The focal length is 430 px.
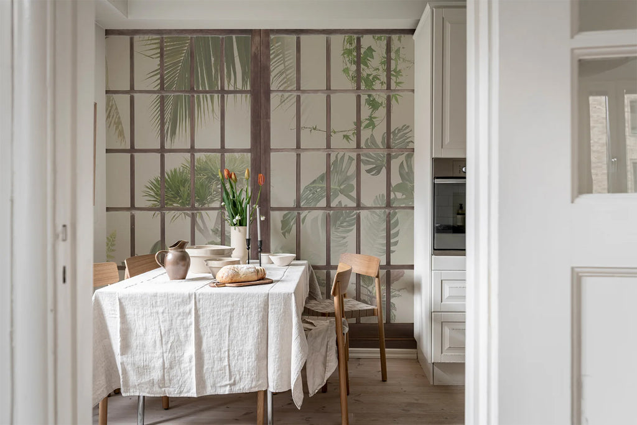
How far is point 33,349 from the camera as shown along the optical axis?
822mm

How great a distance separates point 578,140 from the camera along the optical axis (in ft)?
2.77

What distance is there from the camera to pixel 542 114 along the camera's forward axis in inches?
32.9

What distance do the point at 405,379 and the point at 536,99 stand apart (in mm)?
2557

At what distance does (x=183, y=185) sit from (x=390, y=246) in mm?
1720

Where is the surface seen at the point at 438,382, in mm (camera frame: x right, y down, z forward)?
(807, 1139, 2904)

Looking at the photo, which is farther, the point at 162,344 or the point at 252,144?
the point at 252,144

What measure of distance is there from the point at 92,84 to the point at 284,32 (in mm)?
2733

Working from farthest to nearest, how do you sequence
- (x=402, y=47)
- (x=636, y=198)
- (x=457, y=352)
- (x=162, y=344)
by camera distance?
(x=402, y=47), (x=457, y=352), (x=162, y=344), (x=636, y=198)

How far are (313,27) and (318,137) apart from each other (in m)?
0.85

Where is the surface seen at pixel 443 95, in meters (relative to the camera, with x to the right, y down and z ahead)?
(0.84, -0.79, 2.92)

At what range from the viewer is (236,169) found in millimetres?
3453

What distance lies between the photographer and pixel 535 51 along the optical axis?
0.83m

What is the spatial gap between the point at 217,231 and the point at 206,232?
0.28 ft

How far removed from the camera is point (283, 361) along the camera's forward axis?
1.96 metres

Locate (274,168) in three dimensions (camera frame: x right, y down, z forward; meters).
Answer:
(-0.35, -0.35, 3.44)

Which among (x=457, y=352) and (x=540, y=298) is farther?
(x=457, y=352)

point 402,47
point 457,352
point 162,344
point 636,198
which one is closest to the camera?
point 636,198

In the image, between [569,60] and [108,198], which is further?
[108,198]

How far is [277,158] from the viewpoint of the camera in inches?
135

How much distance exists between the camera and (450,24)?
2885 mm

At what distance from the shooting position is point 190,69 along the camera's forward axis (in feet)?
11.3

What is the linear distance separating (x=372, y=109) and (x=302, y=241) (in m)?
1.18
